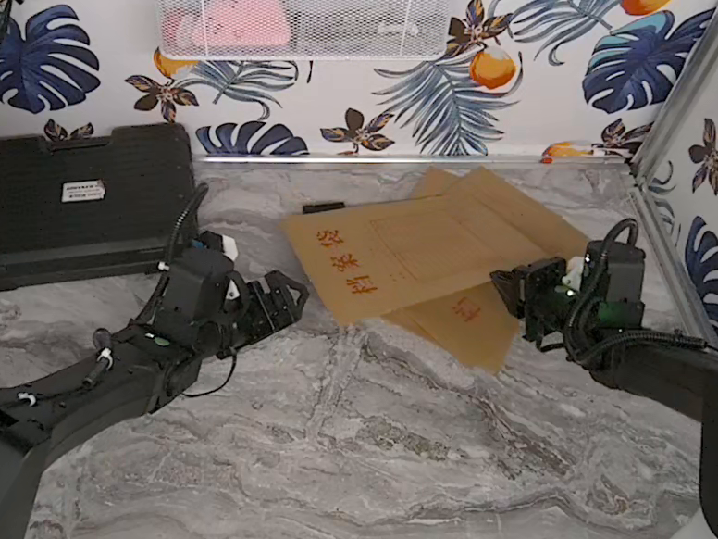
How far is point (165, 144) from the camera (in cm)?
118.8
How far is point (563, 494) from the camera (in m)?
0.873
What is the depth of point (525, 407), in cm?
94.8
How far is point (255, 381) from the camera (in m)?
0.976
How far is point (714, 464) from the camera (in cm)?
51.1
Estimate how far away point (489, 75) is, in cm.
113.9
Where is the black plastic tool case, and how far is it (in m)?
(24, 204), 1.145 m
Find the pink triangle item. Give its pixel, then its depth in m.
(247, 11), 0.907 m
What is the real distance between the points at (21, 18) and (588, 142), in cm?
99.5
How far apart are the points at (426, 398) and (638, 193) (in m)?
0.605
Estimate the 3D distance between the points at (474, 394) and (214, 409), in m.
0.362
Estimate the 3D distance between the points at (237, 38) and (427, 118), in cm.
43.8
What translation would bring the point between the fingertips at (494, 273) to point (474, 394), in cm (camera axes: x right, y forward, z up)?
-3.0, -0.5, -16.8
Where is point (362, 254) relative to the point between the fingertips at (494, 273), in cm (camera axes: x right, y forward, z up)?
-17.9, 5.4, 2.6
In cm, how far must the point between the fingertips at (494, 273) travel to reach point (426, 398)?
19.9
